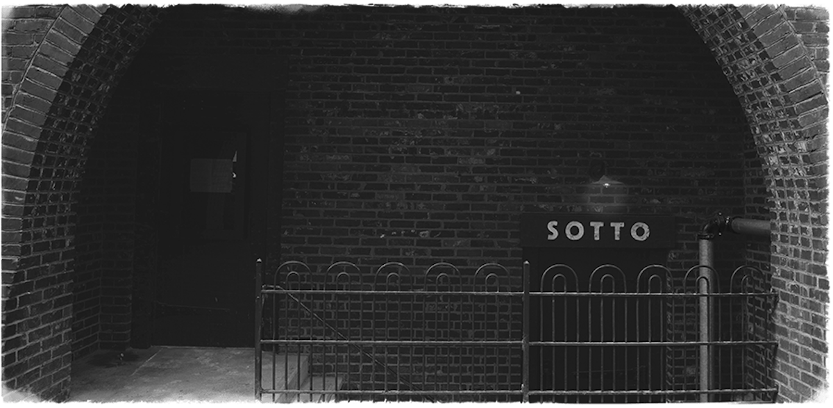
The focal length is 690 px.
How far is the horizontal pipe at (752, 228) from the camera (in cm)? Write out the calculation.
Edges: (729, 224), (771, 228)
Real size ≈ 36.8 cm
Size in pixels = √((771 - 729)² + (228 - 224)²) = 42 px
Distance = focal length · real size / size in pixels = 690 · 36.8 / 42 = 604.6 cm
